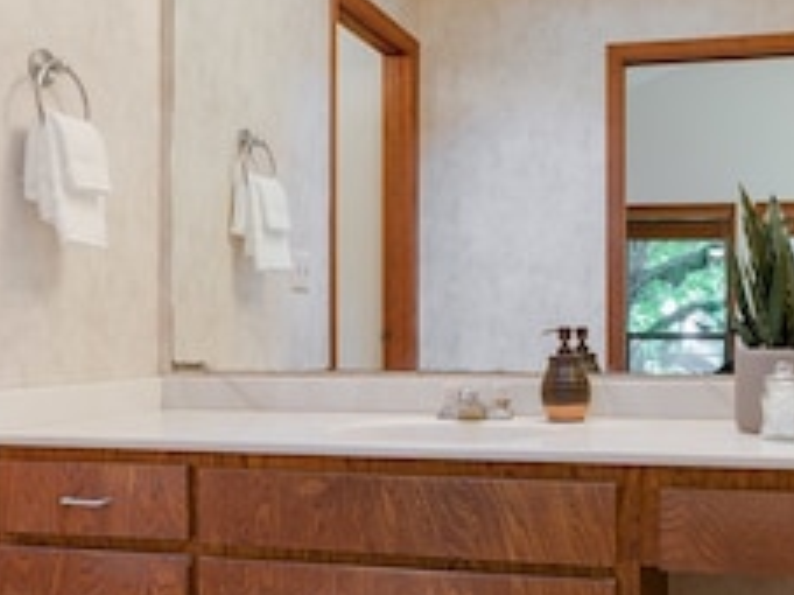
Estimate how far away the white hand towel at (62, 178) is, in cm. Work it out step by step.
Edges: (68, 113), (68, 243)
Real size ~ 24.1 cm
Size in the image = 243 - 113 = 130 px
Focal length ~ 990 px
Depth = focal length * real size / size in the image = 990 * 24.1 / 130 = 183.5 cm
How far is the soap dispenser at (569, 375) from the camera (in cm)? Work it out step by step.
Edges: (566, 327), (566, 423)
Real size ~ 19.2 cm
Size in the image = 423 - 327 = 96 px
Depth = focal length * real size / size in the image = 990 * 19.2 / 96 = 198.0 cm
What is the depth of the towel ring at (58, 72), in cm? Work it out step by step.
Edges: (33, 49), (91, 119)
Real size ~ 17.4 cm
Size in the image = sqrt((91 - 33)**2 + (119 - 49)**2) = 91 px
Depth = focal length * real size / size in the image = 990 * 17.4 / 91 = 189.3 cm
